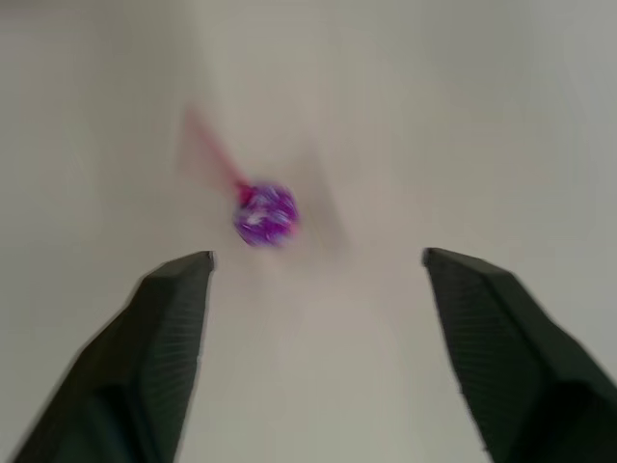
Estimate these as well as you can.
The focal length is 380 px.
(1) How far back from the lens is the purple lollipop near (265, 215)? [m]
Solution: 0.142 m
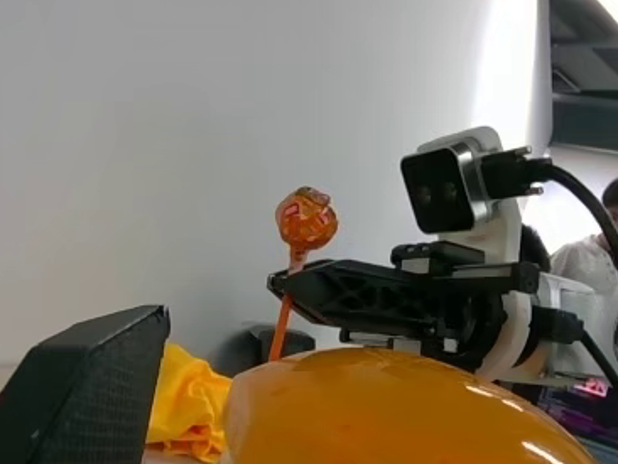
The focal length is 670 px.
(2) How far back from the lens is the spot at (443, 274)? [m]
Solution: 0.282 m
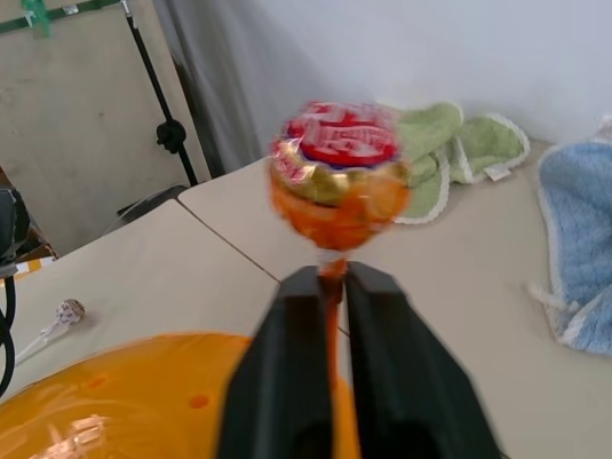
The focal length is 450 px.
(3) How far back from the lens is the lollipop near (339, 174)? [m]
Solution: 0.082 m
